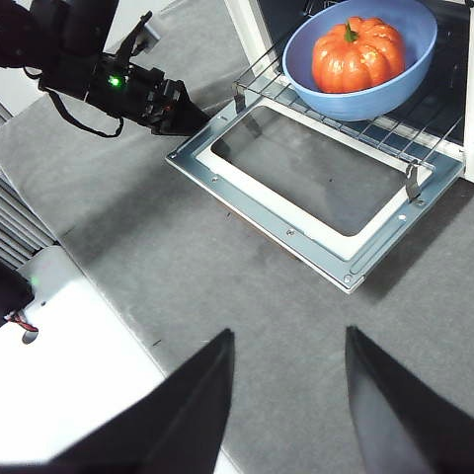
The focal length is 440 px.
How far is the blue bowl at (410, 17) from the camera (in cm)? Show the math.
Physical size ~ 12.8 cm
Edge pixels: (283, 60), (431, 60)
Size in the image = 431 - 283 = 148 px
Distance from the camera = focal length * physical size / size in the image = 440 * 12.8 / 148 = 38.1 cm
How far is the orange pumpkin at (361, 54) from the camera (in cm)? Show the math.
Physical size ~ 7.9 cm
Edge pixels: (313, 54), (404, 54)
Size in the image = 404 - 313 = 91 px
Distance from the camera = focal length * physical size / size in the image = 440 * 7.9 / 91 = 38.2 cm
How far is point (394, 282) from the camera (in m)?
0.401
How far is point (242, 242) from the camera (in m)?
0.475
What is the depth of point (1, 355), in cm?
47.4
